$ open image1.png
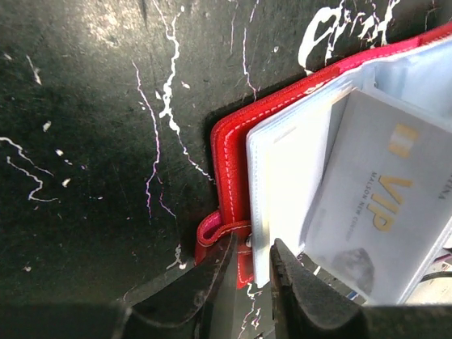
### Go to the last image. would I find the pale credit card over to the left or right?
right

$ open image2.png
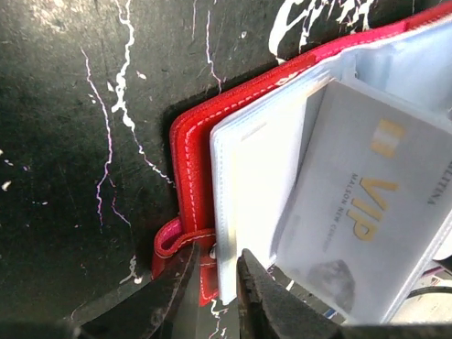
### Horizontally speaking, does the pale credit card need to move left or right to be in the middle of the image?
left

